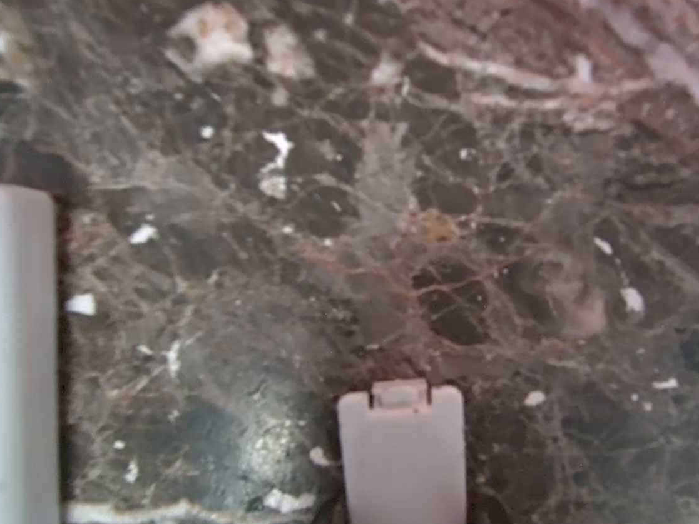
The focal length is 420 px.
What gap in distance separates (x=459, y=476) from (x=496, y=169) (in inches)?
2.35

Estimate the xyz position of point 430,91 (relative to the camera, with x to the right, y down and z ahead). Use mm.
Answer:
(17, -32, 85)

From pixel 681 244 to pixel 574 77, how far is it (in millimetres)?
40

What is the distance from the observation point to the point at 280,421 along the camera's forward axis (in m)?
0.096

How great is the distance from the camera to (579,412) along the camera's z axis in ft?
0.284

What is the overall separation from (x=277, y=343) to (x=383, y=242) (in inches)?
1.23

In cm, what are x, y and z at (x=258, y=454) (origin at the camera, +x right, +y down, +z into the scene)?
(-2.0, 4.1, 9.7)

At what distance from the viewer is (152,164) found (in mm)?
95

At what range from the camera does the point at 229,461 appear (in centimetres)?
9.9

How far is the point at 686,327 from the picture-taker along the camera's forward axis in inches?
3.22

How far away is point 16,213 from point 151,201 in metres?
0.022

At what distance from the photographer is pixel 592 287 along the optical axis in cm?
8.4

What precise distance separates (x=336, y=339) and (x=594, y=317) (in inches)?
2.21

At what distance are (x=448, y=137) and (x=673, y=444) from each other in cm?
8.1

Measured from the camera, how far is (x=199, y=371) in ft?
0.320

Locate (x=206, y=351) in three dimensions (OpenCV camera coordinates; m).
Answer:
(-0.030, 0.019, 0.097)

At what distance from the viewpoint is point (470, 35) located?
8.3 cm

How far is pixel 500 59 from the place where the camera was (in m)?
0.083
